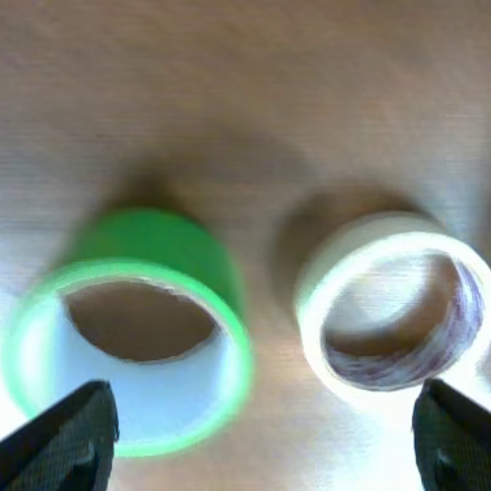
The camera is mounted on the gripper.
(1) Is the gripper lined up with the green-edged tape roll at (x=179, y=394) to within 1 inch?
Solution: no
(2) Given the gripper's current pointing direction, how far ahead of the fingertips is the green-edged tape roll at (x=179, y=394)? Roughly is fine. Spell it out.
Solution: three inches
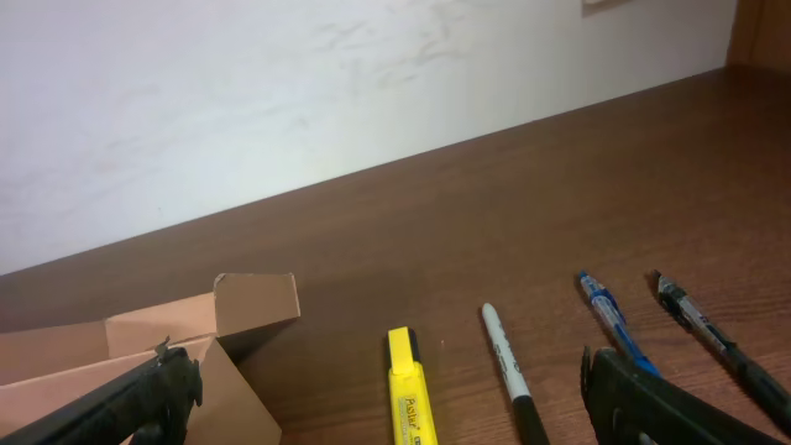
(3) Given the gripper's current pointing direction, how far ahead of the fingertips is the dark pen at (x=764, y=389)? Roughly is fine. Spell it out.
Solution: four inches
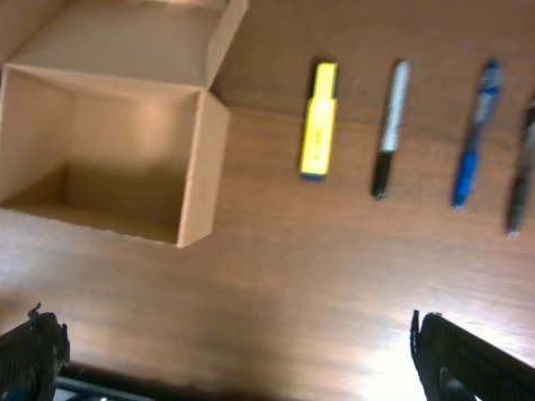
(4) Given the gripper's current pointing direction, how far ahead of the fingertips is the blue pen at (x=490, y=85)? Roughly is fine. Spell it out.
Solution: eleven inches
